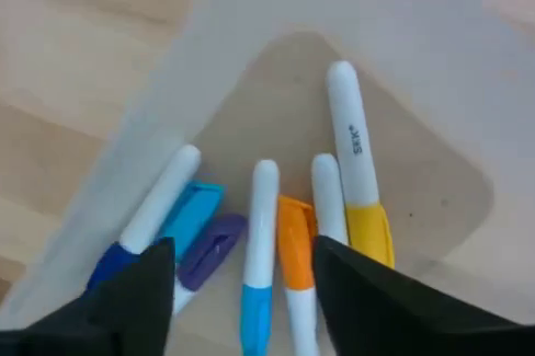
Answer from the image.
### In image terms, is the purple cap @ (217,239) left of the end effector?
yes

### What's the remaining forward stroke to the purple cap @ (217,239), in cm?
About 3.1 cm along the axis.

